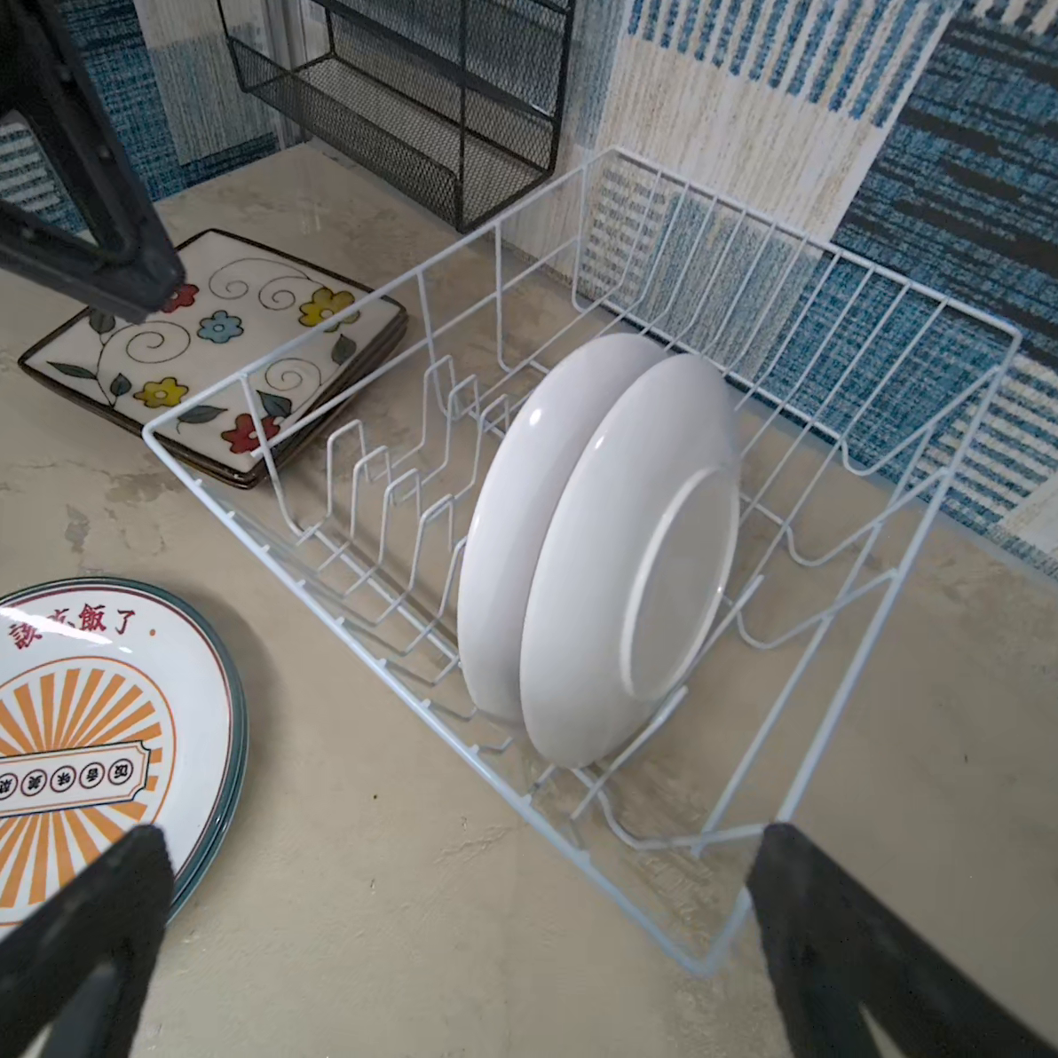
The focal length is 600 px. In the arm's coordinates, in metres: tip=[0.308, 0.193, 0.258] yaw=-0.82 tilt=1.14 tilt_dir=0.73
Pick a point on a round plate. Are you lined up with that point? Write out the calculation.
Round plate: at (54, 726)
Where the gripper would land if it went straight down: (432, 985)
Offset right in the image: about -0.217 m
Offset up in the image: about 0.106 m
Image right, in the arm's axes = (cos(yaw), sin(yaw)) = (cos(-0.82), sin(-0.82)) = (0.682, -0.731)
Image up, in the arm's axes = (-sin(yaw), cos(yaw)) = (0.731, 0.682)
Move = offset right * image right + offset up * image up = -0.217 * (0.682, -0.731) + 0.106 * (0.731, 0.682) = (-0.071, 0.231) m
Goal = tip + move = (0.308, 0.193) + (-0.071, 0.231) = (0.237, 0.424) m
Distance to move = sqrt((-0.071)^2 + 0.231^2) = 0.242 m
Lined up (within 0.02 m)? 0.242 >= 0.02, so no
